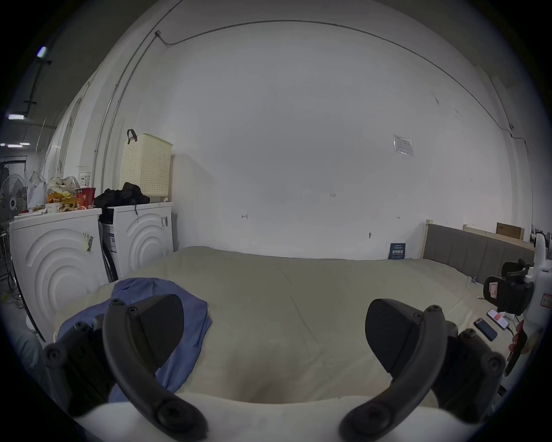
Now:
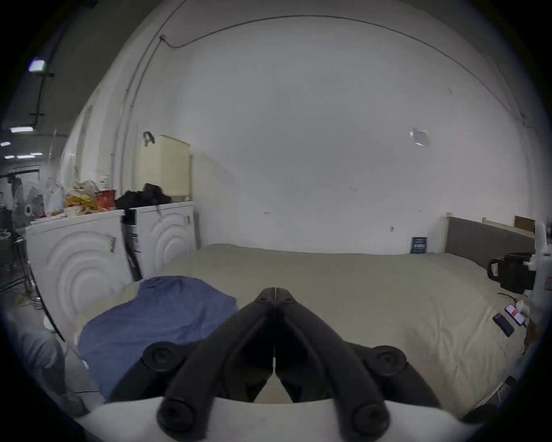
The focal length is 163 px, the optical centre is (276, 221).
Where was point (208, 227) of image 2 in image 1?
[186, 229]
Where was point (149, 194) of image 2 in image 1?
[128, 193]
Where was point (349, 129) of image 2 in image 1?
[331, 135]
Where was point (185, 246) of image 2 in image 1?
[161, 247]
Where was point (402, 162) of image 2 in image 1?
[383, 170]
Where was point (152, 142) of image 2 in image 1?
[134, 139]
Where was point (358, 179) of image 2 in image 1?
[337, 186]
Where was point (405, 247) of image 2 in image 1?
[383, 253]
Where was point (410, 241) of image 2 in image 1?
[389, 247]
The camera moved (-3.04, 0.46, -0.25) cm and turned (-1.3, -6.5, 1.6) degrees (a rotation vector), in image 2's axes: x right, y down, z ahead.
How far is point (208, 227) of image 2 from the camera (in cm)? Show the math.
Same point in image 1: (186, 229)
Lens distortion: too large to triangulate
Estimated depth ~ 134.1 cm
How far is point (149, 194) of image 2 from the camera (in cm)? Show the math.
Same point in image 1: (128, 193)
Lens distortion: too large to triangulate
Estimated depth ~ 79.1 cm
